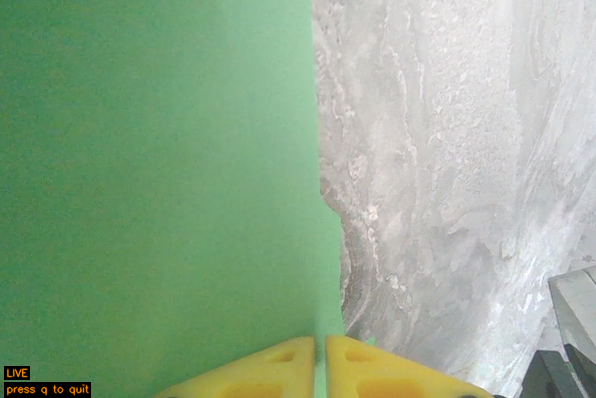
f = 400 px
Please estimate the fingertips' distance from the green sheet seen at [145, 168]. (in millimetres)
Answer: 61 mm.
